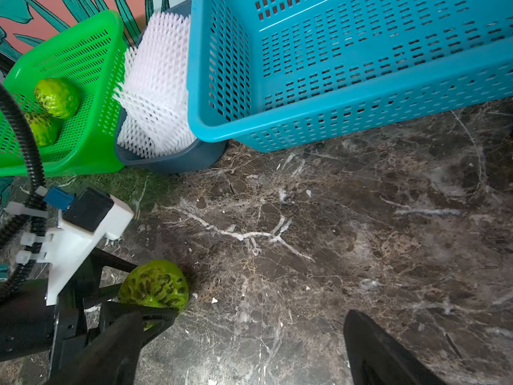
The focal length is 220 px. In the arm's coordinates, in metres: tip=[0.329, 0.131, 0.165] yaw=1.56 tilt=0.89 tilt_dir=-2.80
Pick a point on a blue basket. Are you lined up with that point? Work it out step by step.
Blue basket: pixel (369, 111)
Where the gripper would land if it went straight down: (298, 305)
Error right in the image ≈ 0.085 m
Error up in the image ≈ 0.154 m
Image right, in the arm's axes = (cos(yaw), sin(yaw)) = (cos(1.56), sin(1.56)) = (0.011, 1.000)
Image up, in the arm's axes = (-sin(yaw), cos(yaw)) = (-1.000, 0.011)
Move = error right × image right + error up × image up = 0.085 × (0.011, 1.000) + 0.154 × (-1.000, 0.011) = (-0.153, 0.087) m
New position = tip + move = (0.329, 0.131) + (-0.153, 0.087) = (0.176, 0.218) m
Distance to move = √((-0.153)² + 0.087²) = 0.176 m
Lined up (within 0.02 m)? 0.176 ≥ 0.02, so no
